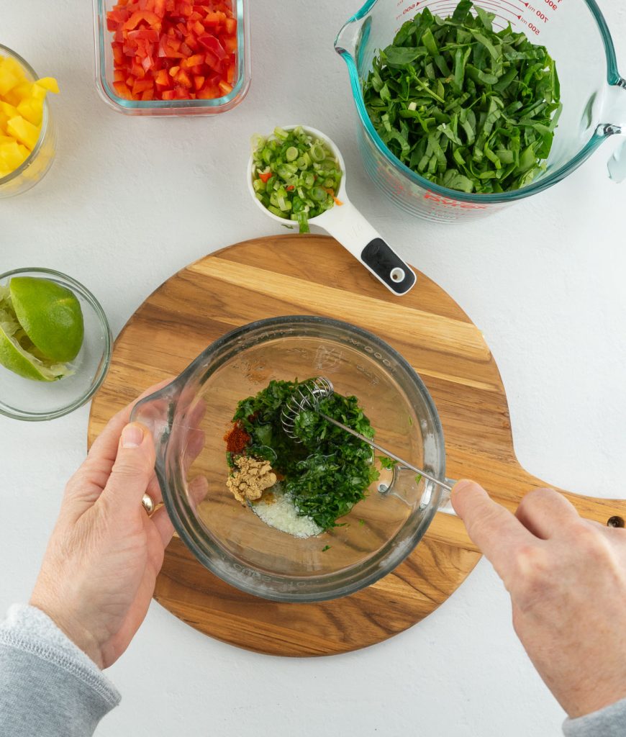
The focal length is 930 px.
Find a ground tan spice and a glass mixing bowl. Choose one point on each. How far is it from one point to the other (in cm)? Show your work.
Ground tan spice: pixel (250, 478), depth ≈ 50.7 cm
Glass mixing bowl: pixel (206, 466), depth ≈ 53.7 cm
Offset in the image plane ≈ 2.8 cm
Depth offset = 53.7 - 50.7 = 3.0 cm
Distance = √(offset in the image plane² + depth offset²) = √(2.8² + 3.0²) = 4.1 cm
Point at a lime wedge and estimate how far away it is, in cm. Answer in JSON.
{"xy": [48, 317], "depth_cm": 54.4}
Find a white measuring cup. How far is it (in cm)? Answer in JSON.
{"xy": [350, 228], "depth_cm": 55.7}
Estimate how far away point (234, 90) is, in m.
0.567
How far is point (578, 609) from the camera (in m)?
0.416
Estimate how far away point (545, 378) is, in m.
0.612
